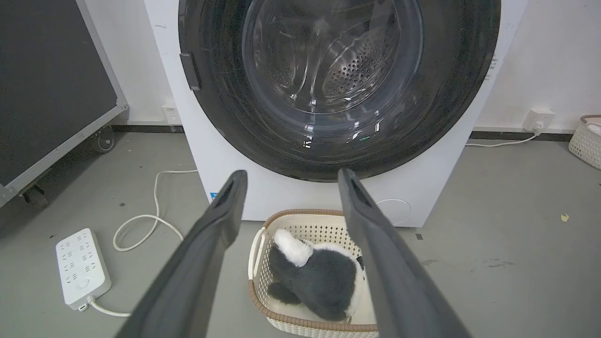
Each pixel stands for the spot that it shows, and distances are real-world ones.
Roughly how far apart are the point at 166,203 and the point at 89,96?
23.18 inches

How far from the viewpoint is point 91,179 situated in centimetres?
92.0

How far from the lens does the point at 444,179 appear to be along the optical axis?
535 millimetres

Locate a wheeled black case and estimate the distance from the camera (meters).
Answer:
(47,93), 0.734 meters

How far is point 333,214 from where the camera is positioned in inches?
21.66

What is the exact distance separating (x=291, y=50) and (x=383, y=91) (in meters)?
0.196

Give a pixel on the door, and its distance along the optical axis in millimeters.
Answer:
(334, 70), 453 millimeters

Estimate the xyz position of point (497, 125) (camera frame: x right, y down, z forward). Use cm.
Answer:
(91.4, -17.7, 102.0)

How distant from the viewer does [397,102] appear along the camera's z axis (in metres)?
0.434

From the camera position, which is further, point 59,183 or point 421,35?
point 59,183

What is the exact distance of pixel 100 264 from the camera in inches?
23.27

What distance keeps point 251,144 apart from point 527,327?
0.731m

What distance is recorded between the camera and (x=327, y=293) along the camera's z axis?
44.6 centimetres

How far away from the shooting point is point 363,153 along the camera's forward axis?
456 millimetres

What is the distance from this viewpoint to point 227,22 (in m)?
0.367

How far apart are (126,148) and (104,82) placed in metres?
0.307

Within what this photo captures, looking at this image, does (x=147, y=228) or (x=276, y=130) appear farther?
(x=147, y=228)

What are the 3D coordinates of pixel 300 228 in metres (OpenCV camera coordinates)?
(0.005, 0.163, 0.571)

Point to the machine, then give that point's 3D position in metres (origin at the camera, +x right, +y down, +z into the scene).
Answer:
[300,197], at (0.006, 0.089, 0.602)

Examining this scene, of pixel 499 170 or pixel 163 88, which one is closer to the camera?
pixel 499 170
